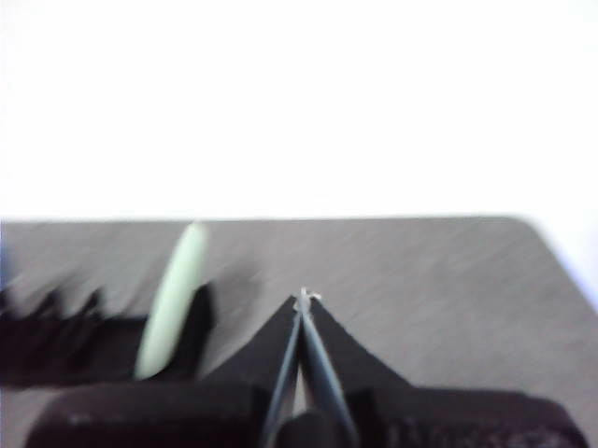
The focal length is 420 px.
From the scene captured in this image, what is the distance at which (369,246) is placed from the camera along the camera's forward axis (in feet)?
2.557

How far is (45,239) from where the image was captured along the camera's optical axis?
815mm

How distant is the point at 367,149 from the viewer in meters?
0.782

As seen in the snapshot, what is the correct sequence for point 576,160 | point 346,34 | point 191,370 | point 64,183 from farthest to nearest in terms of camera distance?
1. point 64,183
2. point 576,160
3. point 346,34
4. point 191,370

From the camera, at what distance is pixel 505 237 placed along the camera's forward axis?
796 millimetres

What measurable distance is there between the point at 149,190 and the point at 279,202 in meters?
0.264

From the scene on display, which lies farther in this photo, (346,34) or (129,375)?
(346,34)

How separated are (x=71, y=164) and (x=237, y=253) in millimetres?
379

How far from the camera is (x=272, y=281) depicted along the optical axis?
703 mm

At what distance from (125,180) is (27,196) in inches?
8.69

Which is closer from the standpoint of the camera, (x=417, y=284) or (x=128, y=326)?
(x=128, y=326)

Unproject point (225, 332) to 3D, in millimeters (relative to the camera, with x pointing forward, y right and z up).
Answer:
(611, -117, -160)

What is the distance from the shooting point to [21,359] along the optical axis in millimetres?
548

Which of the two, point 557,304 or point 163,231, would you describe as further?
point 163,231

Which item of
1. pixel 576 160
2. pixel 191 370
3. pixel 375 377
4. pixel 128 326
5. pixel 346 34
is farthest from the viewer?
pixel 576 160

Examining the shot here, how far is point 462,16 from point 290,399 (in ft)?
2.290

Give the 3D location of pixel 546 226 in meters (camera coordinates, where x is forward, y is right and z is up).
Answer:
(0.827, 0.468, -0.007)

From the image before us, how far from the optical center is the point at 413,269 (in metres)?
0.722

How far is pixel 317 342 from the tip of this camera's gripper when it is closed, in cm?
3.6

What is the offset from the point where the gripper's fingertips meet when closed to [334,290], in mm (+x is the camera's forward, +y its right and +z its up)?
(548, 45, -85)

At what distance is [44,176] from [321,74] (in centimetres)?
58.9

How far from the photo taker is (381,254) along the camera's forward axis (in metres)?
0.759

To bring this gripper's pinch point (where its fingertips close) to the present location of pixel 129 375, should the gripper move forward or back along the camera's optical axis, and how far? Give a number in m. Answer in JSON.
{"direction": "forward", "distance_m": 0.396}

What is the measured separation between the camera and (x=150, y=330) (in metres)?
0.451

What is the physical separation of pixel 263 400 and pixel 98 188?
89.8 centimetres

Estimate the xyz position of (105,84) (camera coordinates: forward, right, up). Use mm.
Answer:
(730, -347, 239)

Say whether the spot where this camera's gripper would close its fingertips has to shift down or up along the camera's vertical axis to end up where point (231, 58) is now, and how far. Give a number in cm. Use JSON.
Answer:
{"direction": "up", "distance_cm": 29.8}
